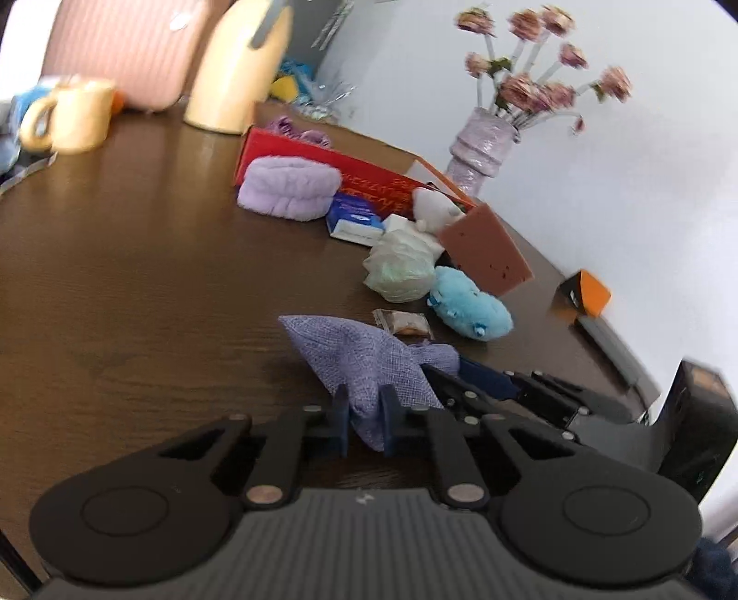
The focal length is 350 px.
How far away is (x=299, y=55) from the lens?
2366 millimetres

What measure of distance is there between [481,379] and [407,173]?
1.680ft

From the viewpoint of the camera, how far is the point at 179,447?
0.072 metres

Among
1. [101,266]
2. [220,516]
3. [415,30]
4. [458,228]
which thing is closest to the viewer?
[220,516]

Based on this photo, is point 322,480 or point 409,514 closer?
point 409,514

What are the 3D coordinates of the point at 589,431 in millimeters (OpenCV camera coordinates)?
(129, 71, 161)

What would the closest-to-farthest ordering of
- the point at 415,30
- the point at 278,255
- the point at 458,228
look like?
the point at 278,255
the point at 458,228
the point at 415,30

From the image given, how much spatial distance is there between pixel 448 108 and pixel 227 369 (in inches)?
53.71

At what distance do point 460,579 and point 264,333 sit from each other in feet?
0.616

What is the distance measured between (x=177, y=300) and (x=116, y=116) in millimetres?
465

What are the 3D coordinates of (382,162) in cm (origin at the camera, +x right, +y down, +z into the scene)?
(2.9, -27.1, 59.9)

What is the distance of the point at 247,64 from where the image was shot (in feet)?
1.372

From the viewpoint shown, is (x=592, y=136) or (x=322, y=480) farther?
(x=592, y=136)

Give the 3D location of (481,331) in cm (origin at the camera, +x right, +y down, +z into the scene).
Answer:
(9.7, 1.9, 28.1)

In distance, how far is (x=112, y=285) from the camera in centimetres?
17.4

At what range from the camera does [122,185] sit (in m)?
0.258

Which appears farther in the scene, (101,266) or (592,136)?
(592,136)

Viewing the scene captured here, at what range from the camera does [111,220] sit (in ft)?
0.708

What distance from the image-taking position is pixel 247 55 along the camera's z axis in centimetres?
40.6

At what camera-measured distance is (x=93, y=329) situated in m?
0.147

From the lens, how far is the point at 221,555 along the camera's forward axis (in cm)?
4.0

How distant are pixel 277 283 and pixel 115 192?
19.0 cm

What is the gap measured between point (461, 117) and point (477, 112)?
1.601ft
